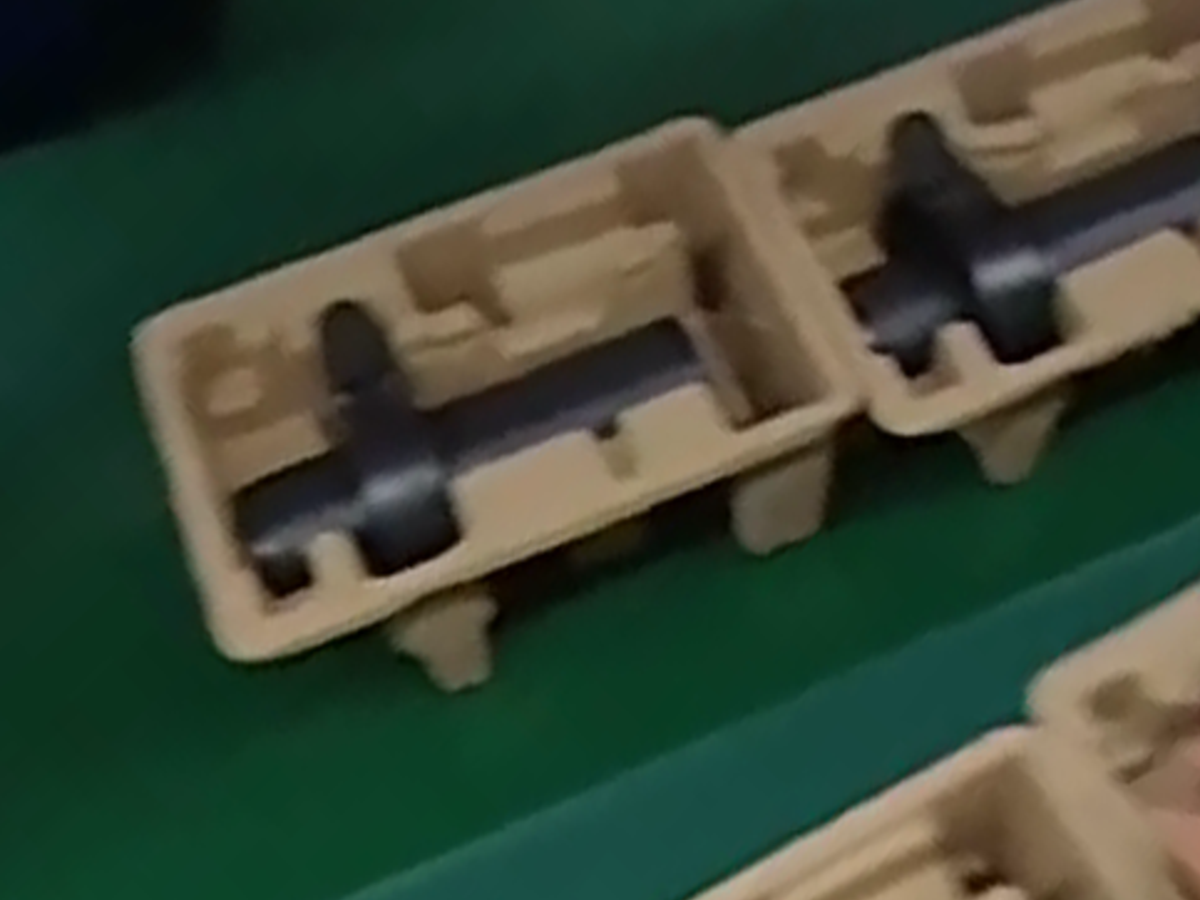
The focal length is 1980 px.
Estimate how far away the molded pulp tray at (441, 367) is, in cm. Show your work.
Edges: (186, 553), (827, 317)
Actual size ≈ 25.2 cm
Size in pixels = √((827 - 186)² + (553 - 317)²) = 683 px
Distance from the camera = focal length × actual size / size in pixels = 1980 × 25.2 / 683 = 73.1 cm
